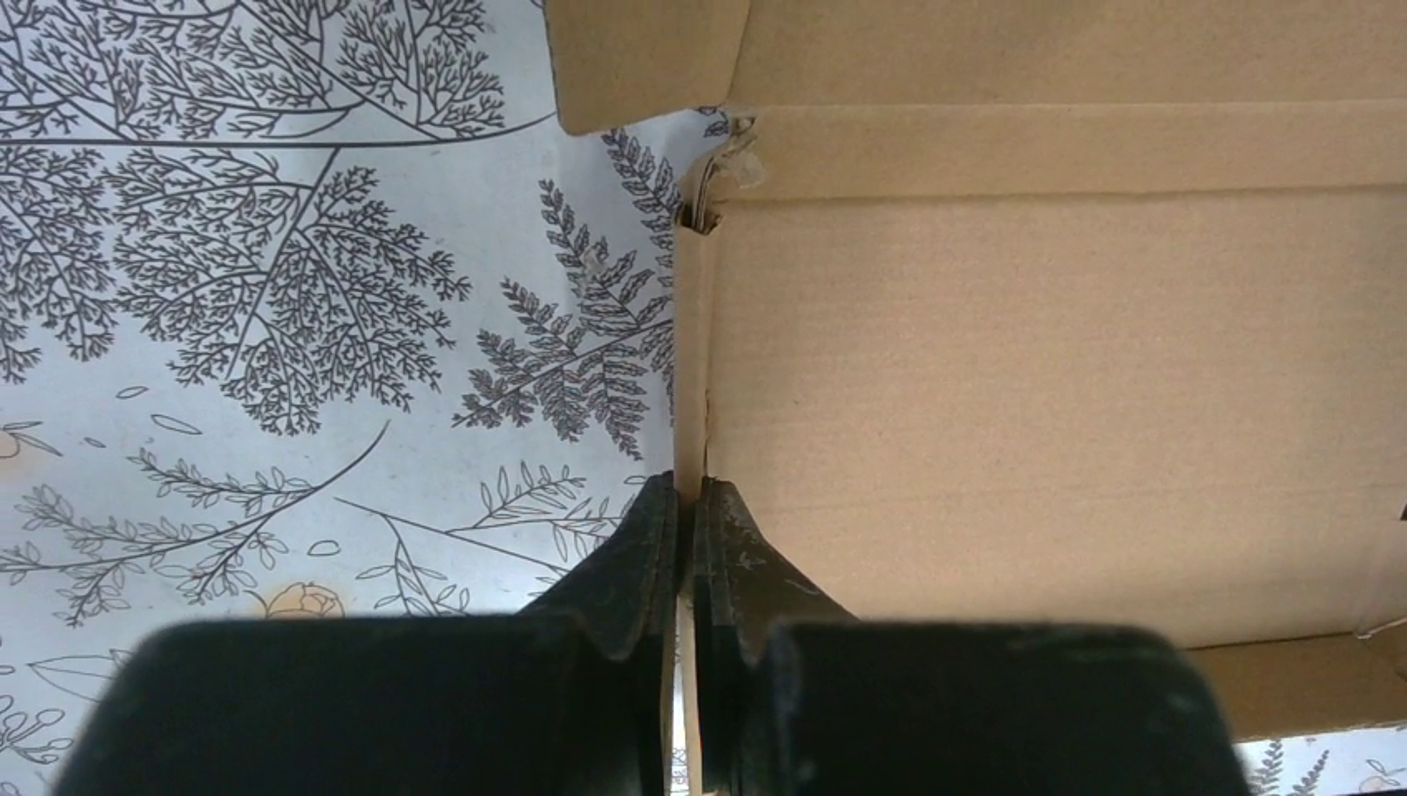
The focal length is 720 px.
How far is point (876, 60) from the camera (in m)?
0.132
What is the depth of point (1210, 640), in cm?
20.2
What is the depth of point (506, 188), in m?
0.135
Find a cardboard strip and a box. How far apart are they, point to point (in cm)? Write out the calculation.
Cardboard strip: pixel (866, 150), depth: about 13.8 cm
Box: pixel (1042, 322), depth: about 15.8 cm
Difference in the image plane: about 5.4 cm
Depth difference = 15.8 - 13.8 = 2.0 cm
Total distance = sqrt(difference in the image plane^2 + depth difference^2) = sqrt(5.4^2 + 2.0^2) = 5.8 cm
